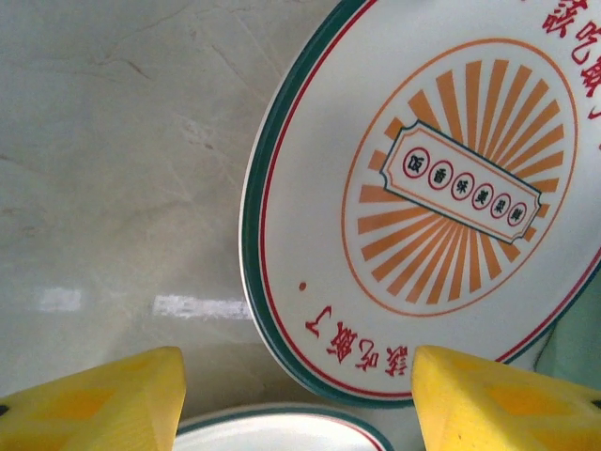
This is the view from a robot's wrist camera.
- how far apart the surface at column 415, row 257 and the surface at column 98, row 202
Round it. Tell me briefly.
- It comes to 5 inches.
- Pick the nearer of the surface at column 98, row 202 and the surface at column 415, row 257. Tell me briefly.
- Going with the surface at column 98, row 202.
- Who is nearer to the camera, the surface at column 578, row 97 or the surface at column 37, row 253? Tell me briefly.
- Should be the surface at column 37, row 253.
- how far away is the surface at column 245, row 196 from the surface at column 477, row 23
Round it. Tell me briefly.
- Just about 4 inches.
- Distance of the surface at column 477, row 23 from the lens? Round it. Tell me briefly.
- Roughly 5 inches.
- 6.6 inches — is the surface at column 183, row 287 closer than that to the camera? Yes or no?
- yes
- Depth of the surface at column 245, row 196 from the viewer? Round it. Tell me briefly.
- Close to 4 inches.
